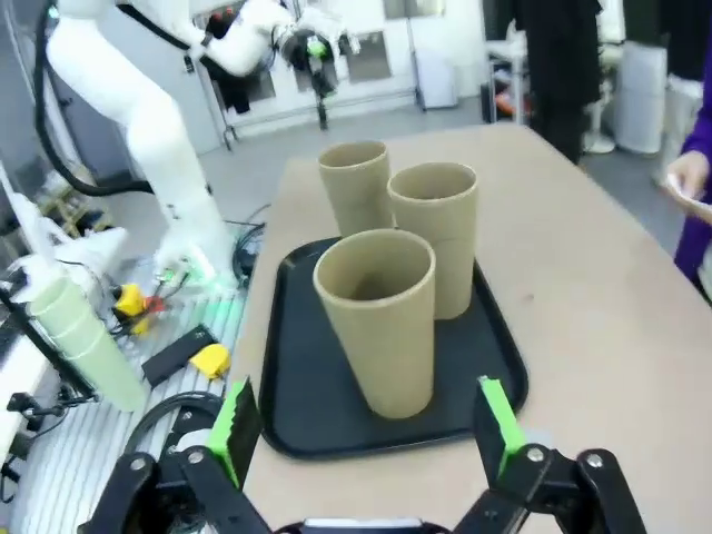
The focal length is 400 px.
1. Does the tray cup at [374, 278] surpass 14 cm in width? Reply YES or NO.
NO.
